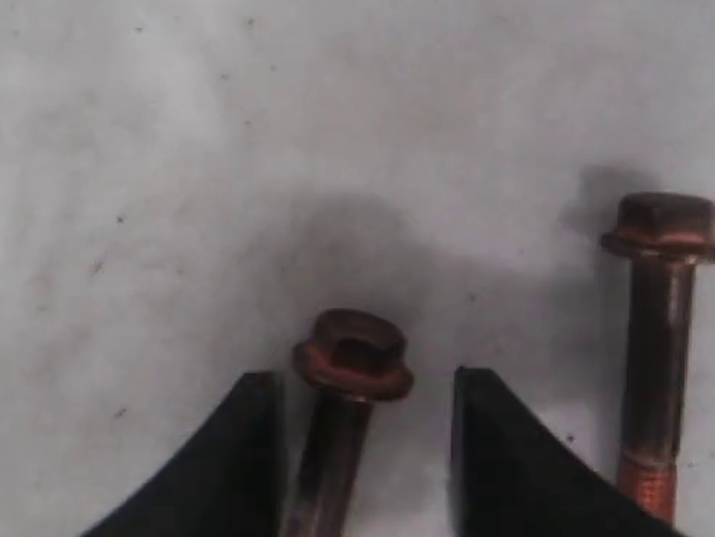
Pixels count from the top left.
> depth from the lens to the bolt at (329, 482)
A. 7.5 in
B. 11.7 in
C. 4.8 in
C. 4.8 in
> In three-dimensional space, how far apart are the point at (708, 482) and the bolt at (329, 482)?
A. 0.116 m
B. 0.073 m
B. 0.073 m
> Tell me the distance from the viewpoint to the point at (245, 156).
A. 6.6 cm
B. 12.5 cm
B. 12.5 cm
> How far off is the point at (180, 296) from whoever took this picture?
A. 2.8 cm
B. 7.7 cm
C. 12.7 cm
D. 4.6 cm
C. 12.7 cm
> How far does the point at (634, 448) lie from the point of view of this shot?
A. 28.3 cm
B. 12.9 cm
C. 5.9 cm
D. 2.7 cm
B. 12.9 cm
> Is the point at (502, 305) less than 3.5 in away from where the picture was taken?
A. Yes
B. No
B. No
